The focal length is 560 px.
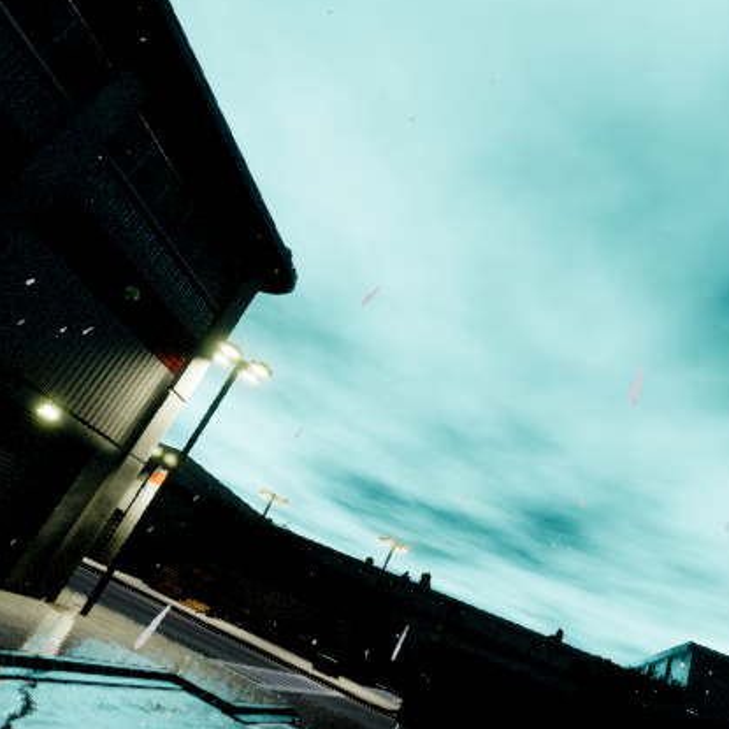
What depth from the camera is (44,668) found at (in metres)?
11.0

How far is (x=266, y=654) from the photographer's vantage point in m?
34.1

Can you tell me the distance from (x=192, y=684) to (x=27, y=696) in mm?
6175

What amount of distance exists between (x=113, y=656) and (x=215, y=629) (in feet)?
79.4

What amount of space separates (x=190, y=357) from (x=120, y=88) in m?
8.40

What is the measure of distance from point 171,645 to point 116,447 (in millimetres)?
7314

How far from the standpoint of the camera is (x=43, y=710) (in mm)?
9034

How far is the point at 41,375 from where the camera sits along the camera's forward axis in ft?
52.2

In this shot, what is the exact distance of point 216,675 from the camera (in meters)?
17.6

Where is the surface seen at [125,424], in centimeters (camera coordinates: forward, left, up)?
(1889, 761, -204)

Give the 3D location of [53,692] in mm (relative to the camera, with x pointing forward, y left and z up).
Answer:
(10125, 5484, -5887)

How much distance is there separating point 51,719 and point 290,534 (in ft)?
200

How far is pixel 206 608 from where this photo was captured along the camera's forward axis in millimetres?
42460

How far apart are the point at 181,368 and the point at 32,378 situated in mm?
5312

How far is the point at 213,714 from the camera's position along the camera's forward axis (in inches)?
536

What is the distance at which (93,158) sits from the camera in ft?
52.1

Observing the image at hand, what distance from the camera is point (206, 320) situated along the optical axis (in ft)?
69.3

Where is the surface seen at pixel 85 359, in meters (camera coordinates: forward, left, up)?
(17.02, 7.89, 0.04)
